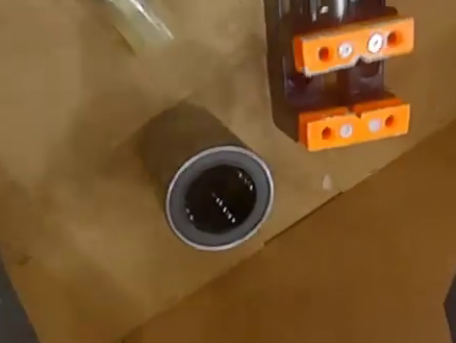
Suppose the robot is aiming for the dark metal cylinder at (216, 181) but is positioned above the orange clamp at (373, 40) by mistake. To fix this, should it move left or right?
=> left
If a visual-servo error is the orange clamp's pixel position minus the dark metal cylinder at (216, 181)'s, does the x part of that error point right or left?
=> right
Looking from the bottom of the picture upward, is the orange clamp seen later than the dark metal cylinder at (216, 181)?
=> yes
